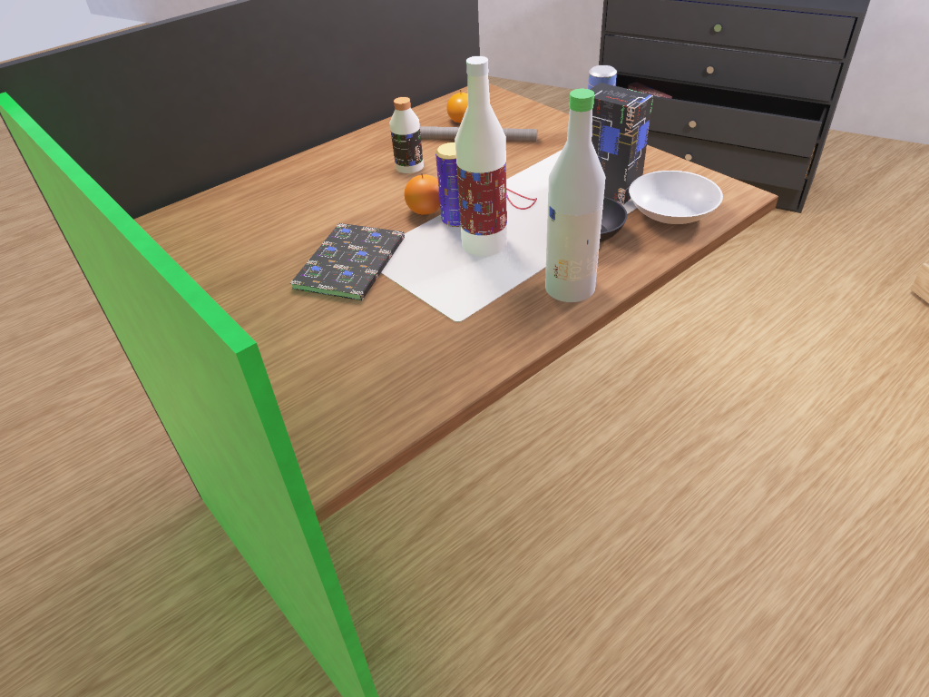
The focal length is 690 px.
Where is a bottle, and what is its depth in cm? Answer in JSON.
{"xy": [481, 168], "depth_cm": 102.6}
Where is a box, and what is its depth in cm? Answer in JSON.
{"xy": [620, 136], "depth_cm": 115.2}
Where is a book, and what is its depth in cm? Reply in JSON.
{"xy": [348, 261], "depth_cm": 112.1}
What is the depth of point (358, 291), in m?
1.061
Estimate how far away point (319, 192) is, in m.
1.318
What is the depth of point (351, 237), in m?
1.174
